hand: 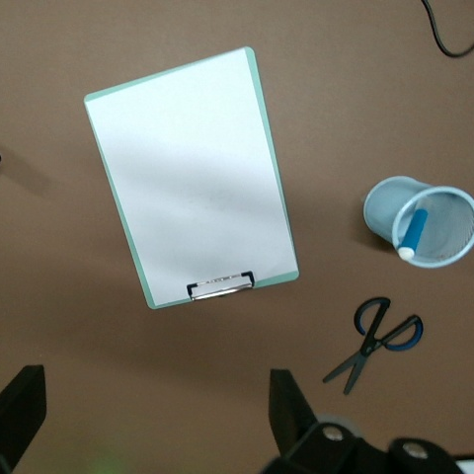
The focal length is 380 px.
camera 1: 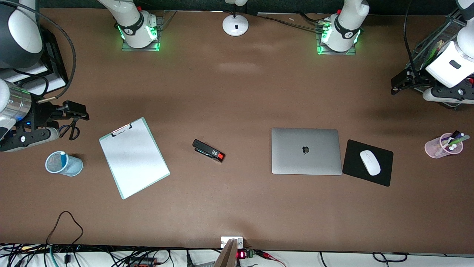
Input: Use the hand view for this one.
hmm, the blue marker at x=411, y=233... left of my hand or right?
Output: Right
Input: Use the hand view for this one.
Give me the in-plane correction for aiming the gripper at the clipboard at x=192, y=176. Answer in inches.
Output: Right 0.9 in; up 4.0 in
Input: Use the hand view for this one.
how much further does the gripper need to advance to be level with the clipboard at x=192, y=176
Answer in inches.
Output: Approx. 14.1 in
